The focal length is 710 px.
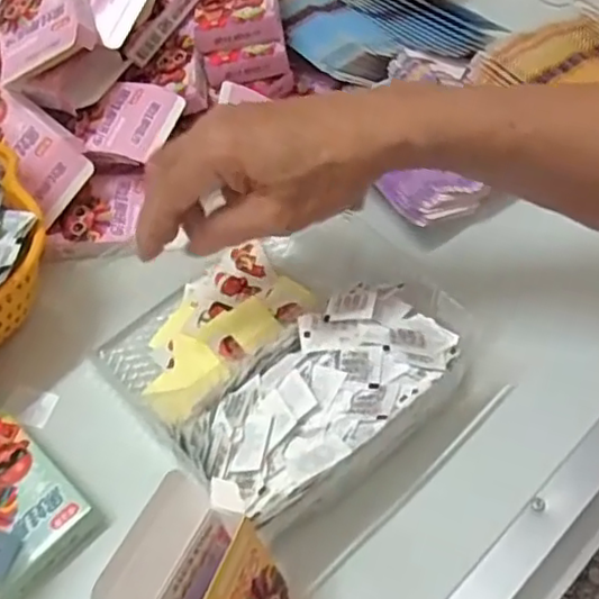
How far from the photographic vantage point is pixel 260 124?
0.342 meters

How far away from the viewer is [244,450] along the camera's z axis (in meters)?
0.390

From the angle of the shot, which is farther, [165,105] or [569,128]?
[165,105]

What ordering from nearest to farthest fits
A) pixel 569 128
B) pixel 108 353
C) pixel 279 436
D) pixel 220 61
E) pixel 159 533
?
pixel 159 533, pixel 569 128, pixel 279 436, pixel 108 353, pixel 220 61

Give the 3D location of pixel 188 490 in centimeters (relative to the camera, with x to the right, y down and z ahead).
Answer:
(-4.8, 8.2, 31.7)

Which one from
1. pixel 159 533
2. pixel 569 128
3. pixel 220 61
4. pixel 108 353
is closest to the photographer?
pixel 159 533

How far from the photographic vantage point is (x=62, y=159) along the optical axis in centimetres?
50.1

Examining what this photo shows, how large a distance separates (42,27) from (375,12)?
283mm

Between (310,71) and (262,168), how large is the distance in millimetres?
291

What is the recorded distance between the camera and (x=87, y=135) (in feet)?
1.717

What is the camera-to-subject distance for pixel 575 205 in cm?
36.5

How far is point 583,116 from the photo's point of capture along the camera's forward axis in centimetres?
33.3

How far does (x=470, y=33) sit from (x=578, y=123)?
0.318 metres

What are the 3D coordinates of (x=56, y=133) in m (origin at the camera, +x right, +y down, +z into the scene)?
(-0.174, -0.120, 0.503)

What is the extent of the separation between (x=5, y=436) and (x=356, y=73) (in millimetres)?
386

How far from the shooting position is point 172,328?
1.592 ft

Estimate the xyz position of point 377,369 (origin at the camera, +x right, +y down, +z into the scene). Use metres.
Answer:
(0.045, 0.039, 0.410)

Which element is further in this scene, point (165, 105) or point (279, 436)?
point (165, 105)

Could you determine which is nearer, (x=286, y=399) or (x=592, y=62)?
(x=286, y=399)

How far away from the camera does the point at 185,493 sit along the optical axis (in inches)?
12.44

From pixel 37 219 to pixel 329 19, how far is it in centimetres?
32.6

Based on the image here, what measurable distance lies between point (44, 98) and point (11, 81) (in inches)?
1.14

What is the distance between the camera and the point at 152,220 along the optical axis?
0.370 meters
